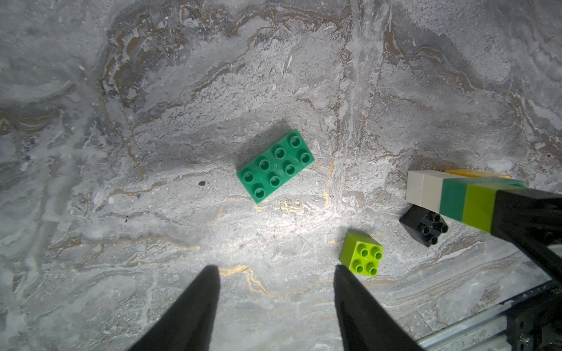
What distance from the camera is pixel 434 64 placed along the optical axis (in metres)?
0.202

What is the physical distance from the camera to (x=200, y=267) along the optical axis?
0.188 metres

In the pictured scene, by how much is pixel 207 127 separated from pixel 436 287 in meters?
0.322

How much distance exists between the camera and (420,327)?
251mm

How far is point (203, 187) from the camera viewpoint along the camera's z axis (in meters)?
0.179

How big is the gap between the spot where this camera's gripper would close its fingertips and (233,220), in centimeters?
10.2

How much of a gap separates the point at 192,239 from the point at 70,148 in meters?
0.118

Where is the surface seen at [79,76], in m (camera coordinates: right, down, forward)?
(-0.151, -0.065, 0.151)

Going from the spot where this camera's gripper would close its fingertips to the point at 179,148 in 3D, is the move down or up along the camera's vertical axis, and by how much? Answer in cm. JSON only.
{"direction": "up", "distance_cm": 6.6}

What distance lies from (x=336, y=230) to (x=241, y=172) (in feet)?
0.389

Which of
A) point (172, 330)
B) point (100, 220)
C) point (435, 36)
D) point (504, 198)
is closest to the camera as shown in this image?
point (172, 330)

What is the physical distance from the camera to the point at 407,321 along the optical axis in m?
0.246

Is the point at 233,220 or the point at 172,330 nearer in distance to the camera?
the point at 172,330

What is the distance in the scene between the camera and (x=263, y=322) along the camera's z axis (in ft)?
0.684

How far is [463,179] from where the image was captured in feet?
0.572

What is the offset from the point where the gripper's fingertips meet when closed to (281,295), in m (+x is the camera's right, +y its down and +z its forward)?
(0.005, 0.077, 0.113)

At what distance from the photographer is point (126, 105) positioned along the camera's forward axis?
0.159 meters

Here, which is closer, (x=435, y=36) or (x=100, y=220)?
(x=100, y=220)

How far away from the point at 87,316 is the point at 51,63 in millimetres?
199

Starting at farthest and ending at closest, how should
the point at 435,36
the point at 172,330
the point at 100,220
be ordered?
the point at 435,36 → the point at 100,220 → the point at 172,330

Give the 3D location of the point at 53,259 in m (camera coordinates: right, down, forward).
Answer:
(-0.187, 0.073, 0.165)

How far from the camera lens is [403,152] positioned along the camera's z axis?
0.692ft

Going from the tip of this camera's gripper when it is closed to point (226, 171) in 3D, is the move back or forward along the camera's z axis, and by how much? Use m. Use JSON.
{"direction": "forward", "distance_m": 0.085}

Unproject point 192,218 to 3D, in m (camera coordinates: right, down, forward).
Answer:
(-0.078, 0.044, 0.180)

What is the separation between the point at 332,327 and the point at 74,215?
10.82 inches

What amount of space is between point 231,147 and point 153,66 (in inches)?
3.35

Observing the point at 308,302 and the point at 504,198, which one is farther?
the point at 308,302
